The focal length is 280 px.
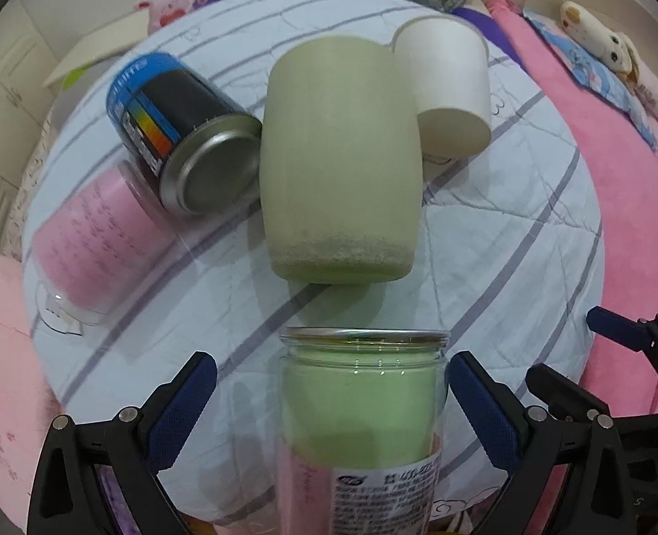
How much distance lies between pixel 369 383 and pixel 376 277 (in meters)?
0.045

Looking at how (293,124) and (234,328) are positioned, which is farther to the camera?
(234,328)

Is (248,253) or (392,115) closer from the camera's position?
(392,115)

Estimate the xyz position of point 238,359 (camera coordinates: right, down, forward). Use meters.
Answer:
(-0.046, 0.046, 0.132)

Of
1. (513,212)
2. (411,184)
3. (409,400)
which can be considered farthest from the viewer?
(513,212)

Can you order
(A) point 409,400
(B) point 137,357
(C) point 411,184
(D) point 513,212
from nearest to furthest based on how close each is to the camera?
(A) point 409,400 < (C) point 411,184 < (B) point 137,357 < (D) point 513,212

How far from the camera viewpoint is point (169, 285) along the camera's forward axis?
13.8 cm

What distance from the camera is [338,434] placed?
0.247ft

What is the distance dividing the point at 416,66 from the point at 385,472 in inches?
7.64

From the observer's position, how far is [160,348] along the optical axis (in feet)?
0.425

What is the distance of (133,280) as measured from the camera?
0.406 ft

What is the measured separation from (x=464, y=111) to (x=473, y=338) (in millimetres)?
121

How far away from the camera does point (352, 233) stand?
3.58 inches

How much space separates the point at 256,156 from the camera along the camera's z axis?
0.132 metres

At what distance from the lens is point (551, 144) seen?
0.175 m

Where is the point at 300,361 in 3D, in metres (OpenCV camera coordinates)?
(-0.009, 0.030, 0.087)

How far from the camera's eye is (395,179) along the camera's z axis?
0.097 metres

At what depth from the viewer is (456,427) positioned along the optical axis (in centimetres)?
12.4

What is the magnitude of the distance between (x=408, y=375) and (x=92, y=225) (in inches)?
5.63

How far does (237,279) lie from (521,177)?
201mm

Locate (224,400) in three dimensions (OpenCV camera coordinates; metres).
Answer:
(-0.053, 0.067, 0.126)

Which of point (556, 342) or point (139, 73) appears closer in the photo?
point (139, 73)

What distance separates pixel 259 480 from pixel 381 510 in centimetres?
8.0
